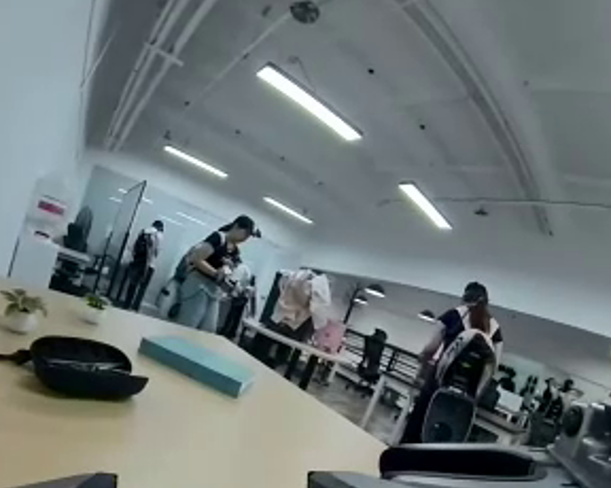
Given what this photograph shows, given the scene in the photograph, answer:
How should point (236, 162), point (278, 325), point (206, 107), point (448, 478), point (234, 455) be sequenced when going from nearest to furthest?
point (448, 478), point (234, 455), point (278, 325), point (206, 107), point (236, 162)

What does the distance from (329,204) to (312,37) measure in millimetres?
3202

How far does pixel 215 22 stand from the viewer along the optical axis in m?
3.15

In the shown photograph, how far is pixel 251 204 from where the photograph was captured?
5592 mm

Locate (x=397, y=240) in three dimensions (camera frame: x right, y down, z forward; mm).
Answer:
(1598, -77, 5751)

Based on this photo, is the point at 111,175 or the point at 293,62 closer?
the point at 293,62

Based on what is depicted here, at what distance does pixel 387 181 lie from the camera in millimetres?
5645

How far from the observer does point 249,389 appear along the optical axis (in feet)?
2.25

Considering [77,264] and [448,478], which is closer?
[448,478]

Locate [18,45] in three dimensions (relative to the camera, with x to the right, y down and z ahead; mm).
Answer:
(-809, -679, 689)

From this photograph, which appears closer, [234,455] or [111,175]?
[234,455]

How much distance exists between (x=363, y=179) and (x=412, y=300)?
2.21 meters

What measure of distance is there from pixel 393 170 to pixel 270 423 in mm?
5251

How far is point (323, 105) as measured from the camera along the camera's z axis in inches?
122.04

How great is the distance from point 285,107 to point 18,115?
151.86 inches

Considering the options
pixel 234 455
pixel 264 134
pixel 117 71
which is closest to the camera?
pixel 234 455

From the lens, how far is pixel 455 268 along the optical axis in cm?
553.3

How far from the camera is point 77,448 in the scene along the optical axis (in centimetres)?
21.8

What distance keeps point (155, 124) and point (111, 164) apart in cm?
103.7

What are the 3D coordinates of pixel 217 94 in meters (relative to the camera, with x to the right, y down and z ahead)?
(-1.137, -2.155, 4.362)

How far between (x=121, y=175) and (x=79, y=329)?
504.5 cm

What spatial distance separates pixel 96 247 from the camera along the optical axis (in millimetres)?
4343

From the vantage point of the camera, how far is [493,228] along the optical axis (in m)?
5.61
